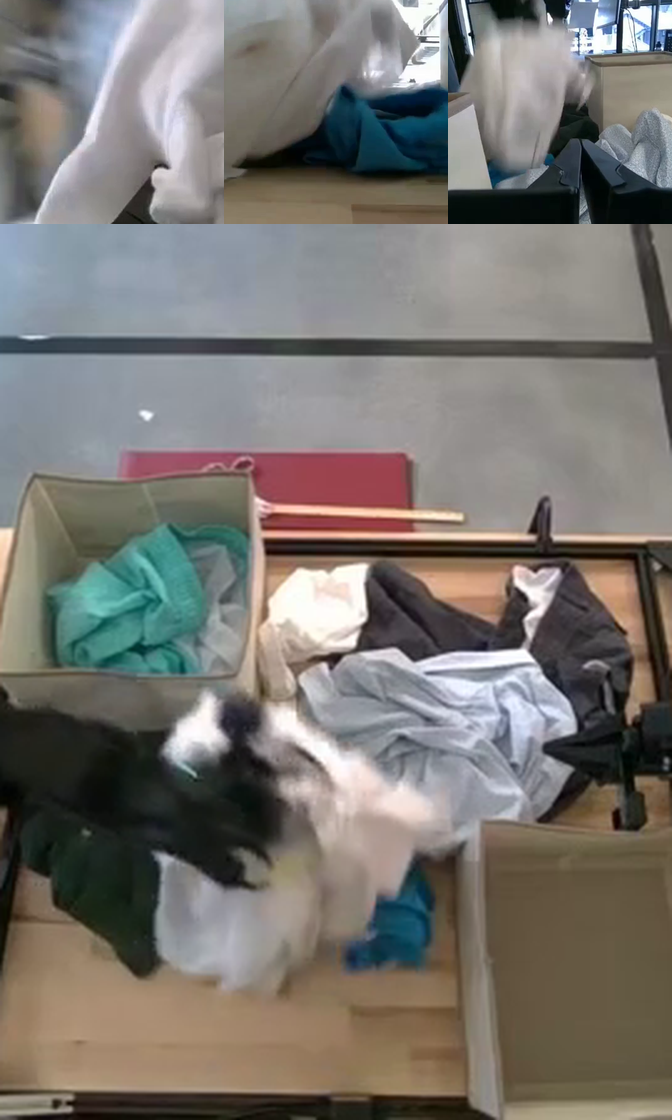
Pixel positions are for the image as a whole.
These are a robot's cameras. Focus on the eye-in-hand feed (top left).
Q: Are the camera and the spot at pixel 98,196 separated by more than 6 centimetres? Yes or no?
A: yes
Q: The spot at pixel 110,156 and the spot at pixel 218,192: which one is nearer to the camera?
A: the spot at pixel 218,192
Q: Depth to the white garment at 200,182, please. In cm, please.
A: 8 centimetres
